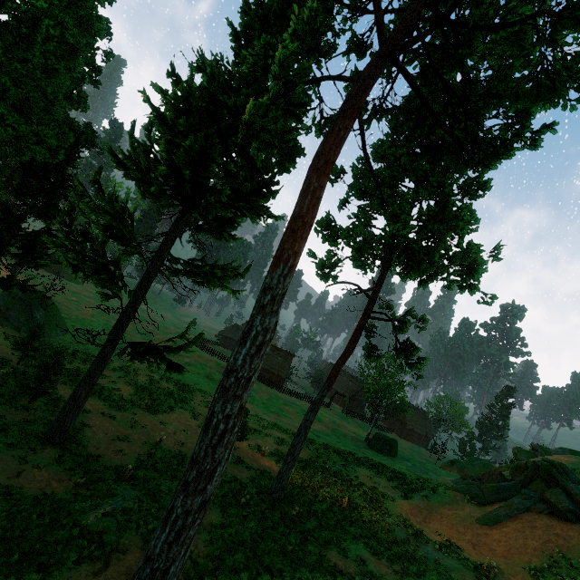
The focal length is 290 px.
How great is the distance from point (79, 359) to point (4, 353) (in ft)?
20.6

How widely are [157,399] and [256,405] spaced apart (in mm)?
17317

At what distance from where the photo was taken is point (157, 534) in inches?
295

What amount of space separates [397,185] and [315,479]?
22.5m

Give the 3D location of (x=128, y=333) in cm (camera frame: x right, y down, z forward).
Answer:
(-2533, 688, 4541)

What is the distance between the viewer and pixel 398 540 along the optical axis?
58.1ft

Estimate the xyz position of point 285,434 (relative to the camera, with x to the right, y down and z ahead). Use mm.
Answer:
(-464, 16448, 33000)

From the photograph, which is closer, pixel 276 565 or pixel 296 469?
pixel 276 565

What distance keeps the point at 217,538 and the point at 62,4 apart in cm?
2307

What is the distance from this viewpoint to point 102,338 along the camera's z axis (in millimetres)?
37969

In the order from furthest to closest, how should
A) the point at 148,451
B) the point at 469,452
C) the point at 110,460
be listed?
the point at 469,452 > the point at 148,451 > the point at 110,460

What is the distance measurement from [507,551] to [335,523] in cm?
1031

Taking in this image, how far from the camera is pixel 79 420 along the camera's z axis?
725 inches

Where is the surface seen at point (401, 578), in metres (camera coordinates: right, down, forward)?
(5.39, 13.91, 13.98)

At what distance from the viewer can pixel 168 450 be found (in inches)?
758

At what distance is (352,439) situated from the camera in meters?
42.6

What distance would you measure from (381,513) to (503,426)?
2863 inches

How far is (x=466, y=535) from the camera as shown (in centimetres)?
1931

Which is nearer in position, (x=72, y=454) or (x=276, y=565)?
(x=276, y=565)

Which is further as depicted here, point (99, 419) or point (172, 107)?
point (99, 419)

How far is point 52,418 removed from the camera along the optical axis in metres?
17.2

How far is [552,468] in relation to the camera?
2042 centimetres

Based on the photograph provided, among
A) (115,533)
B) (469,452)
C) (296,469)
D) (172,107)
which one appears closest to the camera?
(115,533)
